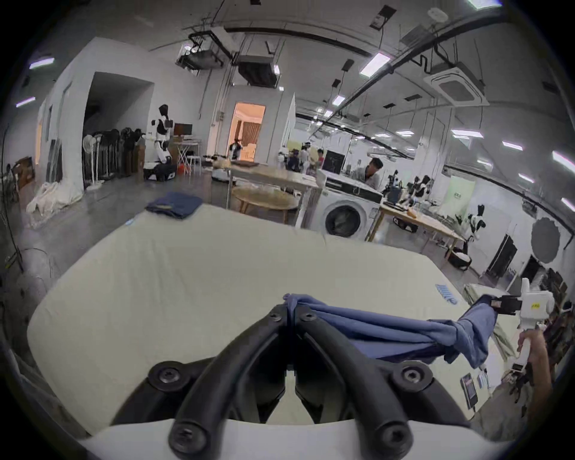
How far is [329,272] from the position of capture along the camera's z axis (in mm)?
688

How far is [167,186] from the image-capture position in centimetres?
260.9

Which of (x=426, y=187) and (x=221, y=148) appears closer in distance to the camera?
(x=426, y=187)

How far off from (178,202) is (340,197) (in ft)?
4.074

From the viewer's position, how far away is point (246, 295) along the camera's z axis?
1.579ft

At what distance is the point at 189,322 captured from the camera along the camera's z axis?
342 millimetres

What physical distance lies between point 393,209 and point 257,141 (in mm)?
5422

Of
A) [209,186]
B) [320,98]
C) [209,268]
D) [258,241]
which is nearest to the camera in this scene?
[209,268]

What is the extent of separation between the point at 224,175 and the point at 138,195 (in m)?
1.846

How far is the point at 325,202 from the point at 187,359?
142.5 cm

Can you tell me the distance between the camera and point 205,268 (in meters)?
0.524

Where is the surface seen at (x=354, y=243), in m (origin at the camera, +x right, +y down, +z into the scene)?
(0.416, 0.081, 1.007)

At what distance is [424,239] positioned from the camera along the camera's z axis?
3648mm

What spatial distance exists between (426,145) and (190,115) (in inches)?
332.66

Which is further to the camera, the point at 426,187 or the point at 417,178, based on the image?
the point at 417,178

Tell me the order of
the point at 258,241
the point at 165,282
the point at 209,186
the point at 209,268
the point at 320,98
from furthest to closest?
the point at 320,98 → the point at 209,186 → the point at 258,241 → the point at 209,268 → the point at 165,282

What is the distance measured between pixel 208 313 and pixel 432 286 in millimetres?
1123

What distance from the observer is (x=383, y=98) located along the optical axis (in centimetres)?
598.9

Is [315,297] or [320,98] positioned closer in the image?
[315,297]

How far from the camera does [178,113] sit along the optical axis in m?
3.591

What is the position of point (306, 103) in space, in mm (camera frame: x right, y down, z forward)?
(958, -6395, 7019)

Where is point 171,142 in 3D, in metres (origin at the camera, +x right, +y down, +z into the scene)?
(-2.901, -2.201, 3.244)

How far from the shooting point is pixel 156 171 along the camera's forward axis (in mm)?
2528
